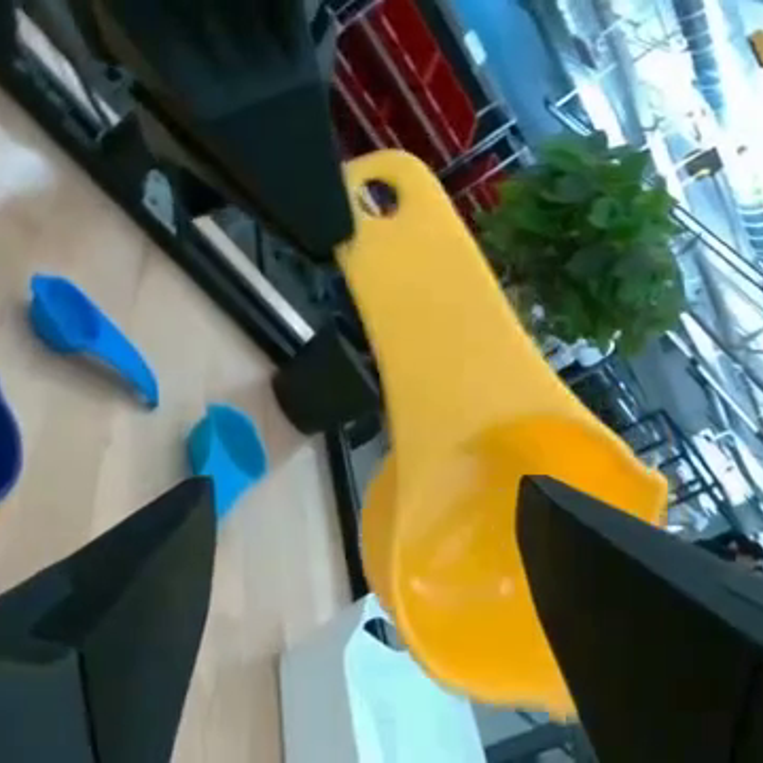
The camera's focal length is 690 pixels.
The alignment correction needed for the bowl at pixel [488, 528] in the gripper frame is 3 cm right and 3 cm down.
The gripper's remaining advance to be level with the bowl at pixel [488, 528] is 5 cm.
